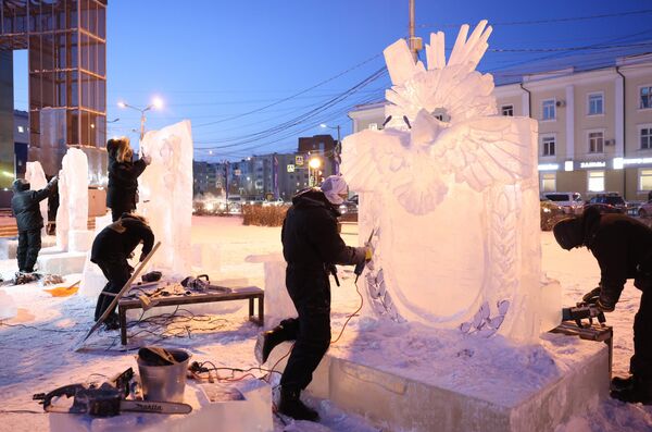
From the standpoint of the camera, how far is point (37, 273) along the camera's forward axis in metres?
10.2

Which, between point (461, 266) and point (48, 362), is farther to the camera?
point (48, 362)

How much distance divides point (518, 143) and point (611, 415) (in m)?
2.12

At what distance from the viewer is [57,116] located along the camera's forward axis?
19.6 m

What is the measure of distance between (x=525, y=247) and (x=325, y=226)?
5.01ft

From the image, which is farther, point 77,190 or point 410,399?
point 77,190

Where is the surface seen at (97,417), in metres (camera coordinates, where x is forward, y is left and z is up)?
(2.63, 1.14, -1.00)

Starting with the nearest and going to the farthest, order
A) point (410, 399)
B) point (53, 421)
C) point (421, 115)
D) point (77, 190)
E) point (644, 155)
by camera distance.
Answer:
point (53, 421) < point (410, 399) < point (421, 115) < point (77, 190) < point (644, 155)

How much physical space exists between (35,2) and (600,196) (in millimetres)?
27814

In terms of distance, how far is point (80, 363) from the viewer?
506 centimetres

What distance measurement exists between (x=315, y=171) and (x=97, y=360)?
29.6 m

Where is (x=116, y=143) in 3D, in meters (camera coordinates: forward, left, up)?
(7.43, 2.95, 1.03)

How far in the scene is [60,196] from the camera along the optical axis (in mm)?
12523

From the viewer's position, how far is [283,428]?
3670 millimetres

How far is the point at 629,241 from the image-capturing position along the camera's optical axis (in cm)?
410

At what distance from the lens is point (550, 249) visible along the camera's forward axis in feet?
45.2

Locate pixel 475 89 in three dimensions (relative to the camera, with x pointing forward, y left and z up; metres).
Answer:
(4.20, -1.19, 1.00)

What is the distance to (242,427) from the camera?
314 centimetres

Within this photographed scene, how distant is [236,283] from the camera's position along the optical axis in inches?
291

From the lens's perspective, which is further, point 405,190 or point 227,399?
point 405,190

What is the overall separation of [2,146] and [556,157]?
108ft

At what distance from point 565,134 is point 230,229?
22.9 m

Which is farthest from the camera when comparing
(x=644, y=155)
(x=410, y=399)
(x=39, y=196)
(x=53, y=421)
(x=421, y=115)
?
(x=644, y=155)
